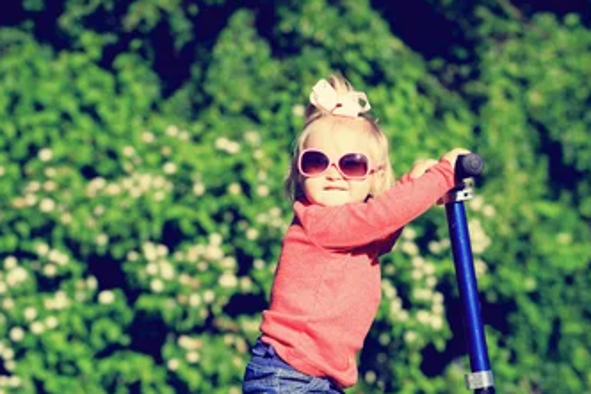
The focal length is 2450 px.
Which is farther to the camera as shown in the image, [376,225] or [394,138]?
[394,138]

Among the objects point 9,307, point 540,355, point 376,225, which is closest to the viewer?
point 376,225

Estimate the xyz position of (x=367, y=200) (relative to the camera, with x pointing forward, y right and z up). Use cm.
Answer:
(742, 22, -1)

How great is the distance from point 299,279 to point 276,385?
13.6 inches

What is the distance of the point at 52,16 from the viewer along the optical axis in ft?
52.3

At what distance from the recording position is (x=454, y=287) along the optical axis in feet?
47.0

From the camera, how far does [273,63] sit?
1480 cm

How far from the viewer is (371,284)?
279 inches

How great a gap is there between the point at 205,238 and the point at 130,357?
0.76 metres

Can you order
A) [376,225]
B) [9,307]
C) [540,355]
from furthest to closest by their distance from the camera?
[540,355] → [9,307] → [376,225]

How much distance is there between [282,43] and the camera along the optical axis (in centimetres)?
1526

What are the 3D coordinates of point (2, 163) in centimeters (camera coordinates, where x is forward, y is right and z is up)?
(1313, -156, 18)

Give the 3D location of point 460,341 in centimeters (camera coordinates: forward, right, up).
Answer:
(1513, 102, -89)

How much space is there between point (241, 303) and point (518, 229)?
1.91 metres

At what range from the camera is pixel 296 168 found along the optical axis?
716 centimetres

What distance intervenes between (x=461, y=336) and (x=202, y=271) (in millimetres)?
2772

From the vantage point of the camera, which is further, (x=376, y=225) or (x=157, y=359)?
(x=157, y=359)

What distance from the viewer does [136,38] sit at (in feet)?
50.3

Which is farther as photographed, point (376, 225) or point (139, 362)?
point (139, 362)

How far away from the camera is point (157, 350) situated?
13517 mm

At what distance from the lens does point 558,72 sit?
15.5 meters

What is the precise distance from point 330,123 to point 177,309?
568 centimetres

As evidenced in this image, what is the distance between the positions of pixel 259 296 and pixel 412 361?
96cm
